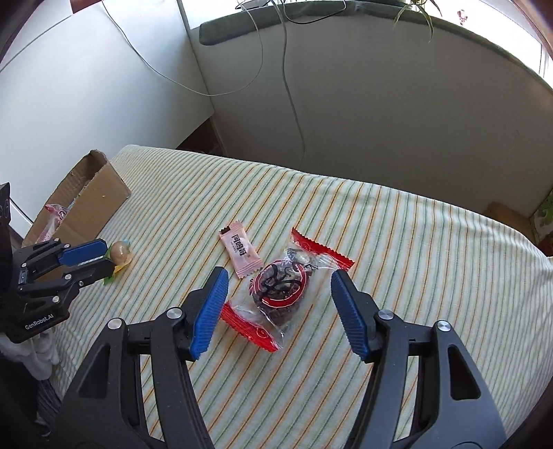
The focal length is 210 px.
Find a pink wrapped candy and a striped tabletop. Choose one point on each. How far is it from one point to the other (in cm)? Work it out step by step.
Pink wrapped candy: pixel (238, 252), depth ≈ 16.6 cm
Striped tabletop: pixel (397, 241), depth ≈ 14.9 cm
Difference across the image ≈ 12.5 cm
Depth difference = 16.6 − 14.9 = 1.7 cm
Distance = √(difference across the image² + depth difference²) = √(12.5² + 1.7²) = 12.6 cm
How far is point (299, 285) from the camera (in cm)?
12.0
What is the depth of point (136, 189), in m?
0.258
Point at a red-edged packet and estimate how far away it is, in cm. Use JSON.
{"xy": [282, 288], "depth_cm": 11.9}
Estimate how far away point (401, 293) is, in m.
0.126
